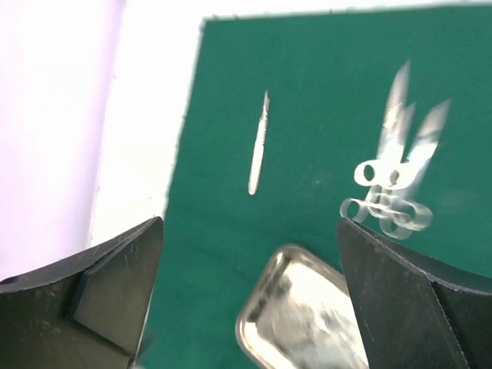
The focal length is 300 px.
| the slim silver instrument seen at (264,119) separation from fingertips | 0.295 m |
